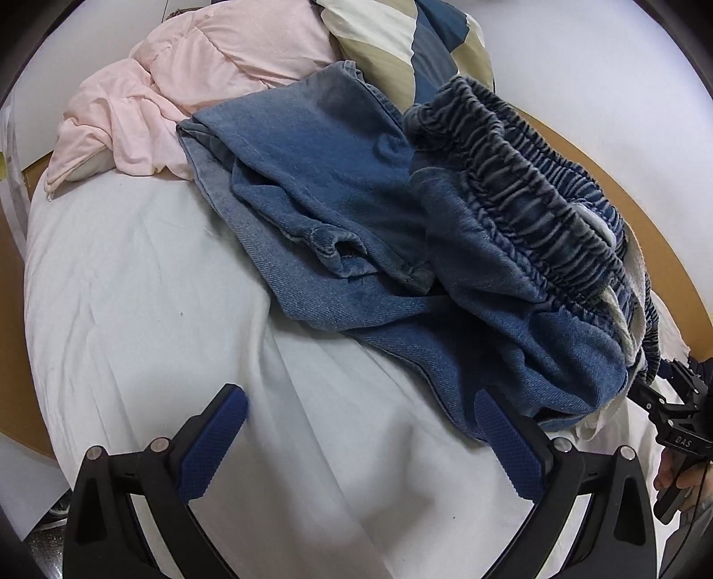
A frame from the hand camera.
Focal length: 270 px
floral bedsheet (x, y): Not visible
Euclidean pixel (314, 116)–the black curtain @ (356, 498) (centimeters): No black curtain visible
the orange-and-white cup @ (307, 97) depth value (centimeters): Orange-and-white cup not found
pale grey bedsheet visible: Yep
